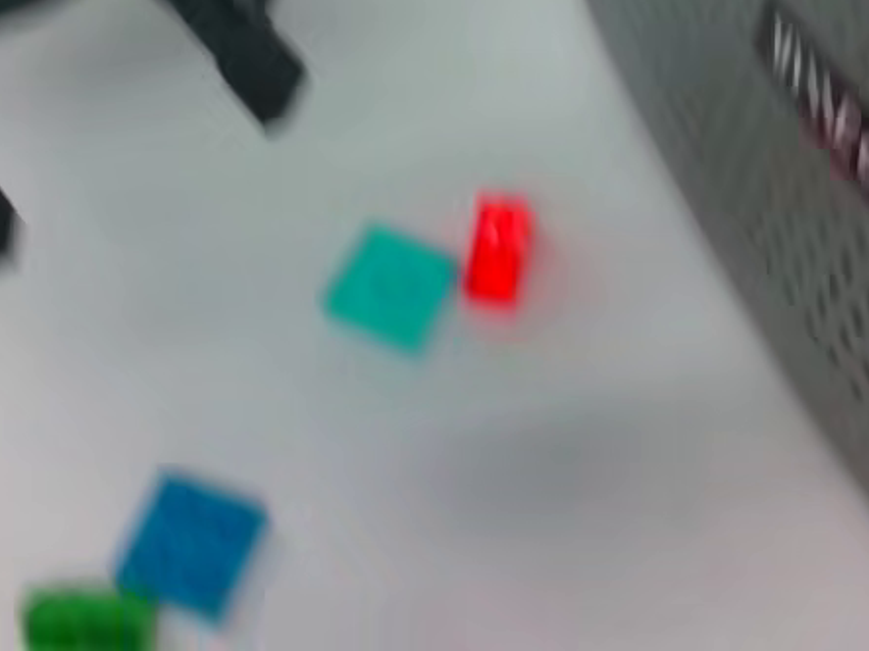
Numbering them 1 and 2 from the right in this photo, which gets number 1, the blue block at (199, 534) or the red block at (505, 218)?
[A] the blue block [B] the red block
B

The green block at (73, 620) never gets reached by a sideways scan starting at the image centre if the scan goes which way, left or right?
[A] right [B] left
A

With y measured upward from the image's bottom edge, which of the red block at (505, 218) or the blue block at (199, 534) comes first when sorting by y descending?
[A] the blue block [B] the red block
B

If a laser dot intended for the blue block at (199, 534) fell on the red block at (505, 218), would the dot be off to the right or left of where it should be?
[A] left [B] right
B

